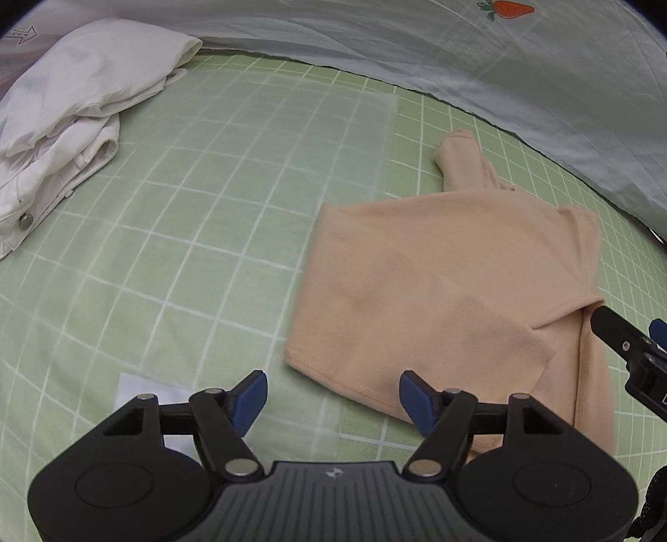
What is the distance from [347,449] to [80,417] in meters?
0.171

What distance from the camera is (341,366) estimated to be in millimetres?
170

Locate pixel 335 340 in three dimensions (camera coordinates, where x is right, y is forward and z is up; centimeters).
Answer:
(0.2, 17.2, -2.0)

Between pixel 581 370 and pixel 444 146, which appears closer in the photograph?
pixel 581 370

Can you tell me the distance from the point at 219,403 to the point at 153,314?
0.110 m

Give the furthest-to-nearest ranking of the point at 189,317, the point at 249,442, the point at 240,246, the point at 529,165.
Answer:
the point at 529,165
the point at 240,246
the point at 189,317
the point at 249,442

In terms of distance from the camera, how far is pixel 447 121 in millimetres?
313

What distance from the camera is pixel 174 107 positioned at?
0.255 m

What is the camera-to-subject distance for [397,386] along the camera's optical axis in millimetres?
165

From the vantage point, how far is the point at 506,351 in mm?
165

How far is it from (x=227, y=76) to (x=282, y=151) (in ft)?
0.567

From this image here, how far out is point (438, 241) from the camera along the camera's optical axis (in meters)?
0.213

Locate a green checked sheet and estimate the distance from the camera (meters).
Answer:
[175, 259], 0.191 meters

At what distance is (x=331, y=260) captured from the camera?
18.4 cm

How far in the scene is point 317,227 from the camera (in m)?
0.195

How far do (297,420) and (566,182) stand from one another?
454 mm

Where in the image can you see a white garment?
[71, 121]

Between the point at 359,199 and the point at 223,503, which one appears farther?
the point at 359,199

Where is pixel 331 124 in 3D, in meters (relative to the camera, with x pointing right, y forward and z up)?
(-0.002, 0.269, 0.177)
